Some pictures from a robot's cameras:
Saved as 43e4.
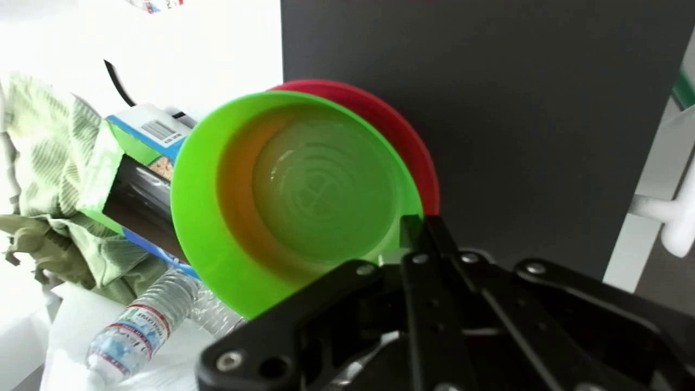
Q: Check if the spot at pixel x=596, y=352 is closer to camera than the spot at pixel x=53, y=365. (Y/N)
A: Y
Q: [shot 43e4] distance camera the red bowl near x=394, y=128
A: 177 mm
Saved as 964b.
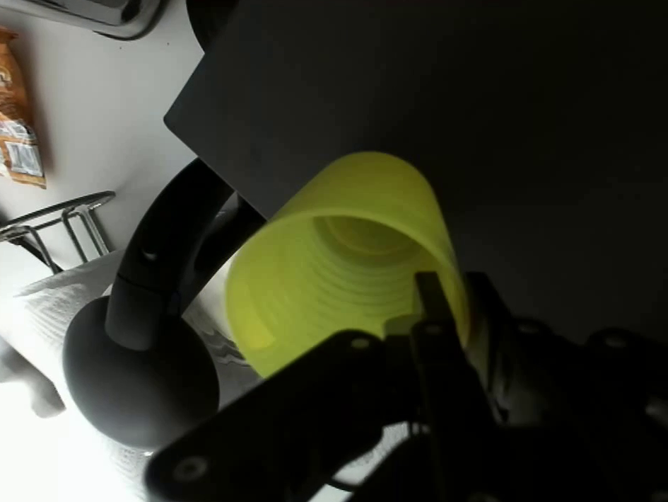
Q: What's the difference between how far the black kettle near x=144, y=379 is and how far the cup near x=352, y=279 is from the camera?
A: 115 mm
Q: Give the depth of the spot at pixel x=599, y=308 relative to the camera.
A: 229 mm
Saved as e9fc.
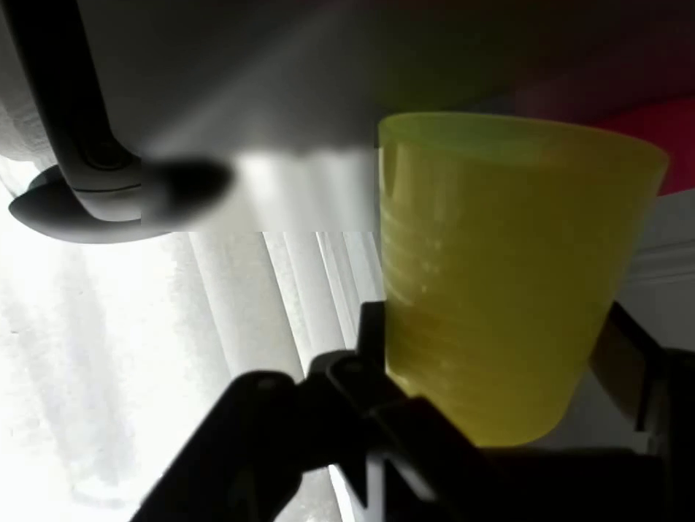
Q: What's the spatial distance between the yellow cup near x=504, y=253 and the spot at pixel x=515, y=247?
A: 3 mm
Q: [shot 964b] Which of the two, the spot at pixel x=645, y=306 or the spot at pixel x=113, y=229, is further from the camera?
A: the spot at pixel x=113, y=229
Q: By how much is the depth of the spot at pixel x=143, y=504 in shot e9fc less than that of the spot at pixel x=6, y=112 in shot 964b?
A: 428 mm
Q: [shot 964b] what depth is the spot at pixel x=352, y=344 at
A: 119 mm
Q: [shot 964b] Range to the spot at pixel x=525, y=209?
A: 226 mm
